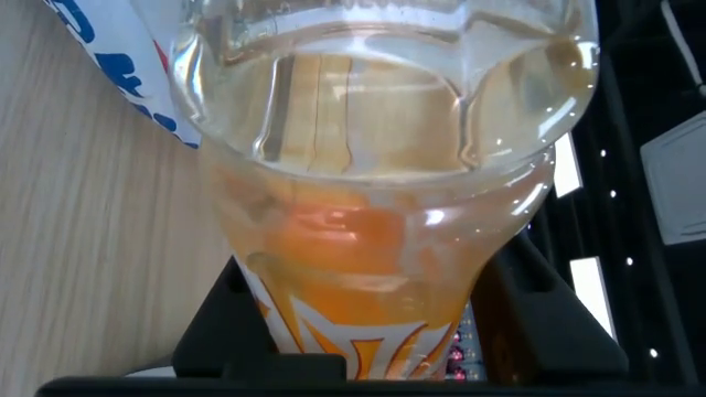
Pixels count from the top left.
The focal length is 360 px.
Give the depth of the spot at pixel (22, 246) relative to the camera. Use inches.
About 4.2 in.

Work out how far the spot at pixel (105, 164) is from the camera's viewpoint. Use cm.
Around 14.0 cm.

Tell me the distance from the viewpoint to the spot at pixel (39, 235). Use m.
The camera is 0.112 m from the spot at pixel (39, 235).

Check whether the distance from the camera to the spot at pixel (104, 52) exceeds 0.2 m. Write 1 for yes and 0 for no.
0

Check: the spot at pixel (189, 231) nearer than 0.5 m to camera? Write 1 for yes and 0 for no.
1

